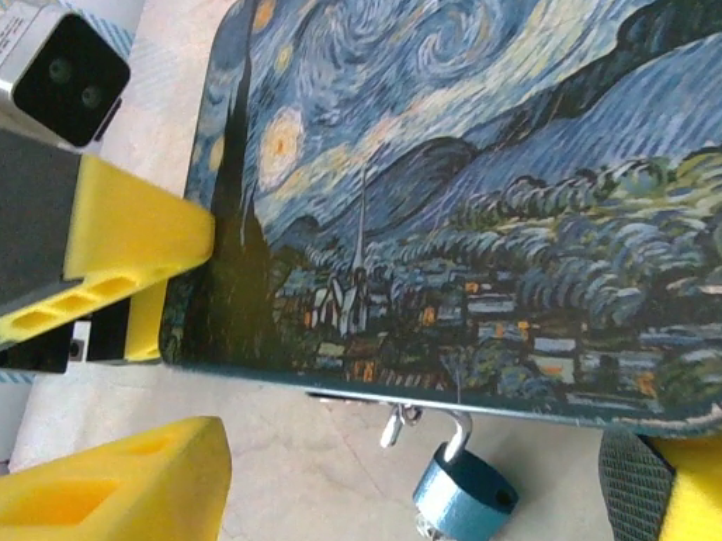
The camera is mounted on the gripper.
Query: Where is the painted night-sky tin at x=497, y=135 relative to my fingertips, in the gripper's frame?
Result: Right by 1.4 centimetres; up by 4.6 centimetres; forward by 2.3 centimetres.
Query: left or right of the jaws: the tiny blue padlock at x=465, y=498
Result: Right.
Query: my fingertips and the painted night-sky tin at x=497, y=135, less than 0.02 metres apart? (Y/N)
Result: N.
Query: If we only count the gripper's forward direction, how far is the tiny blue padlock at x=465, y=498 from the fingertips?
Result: Approx. 3.1 centimetres.
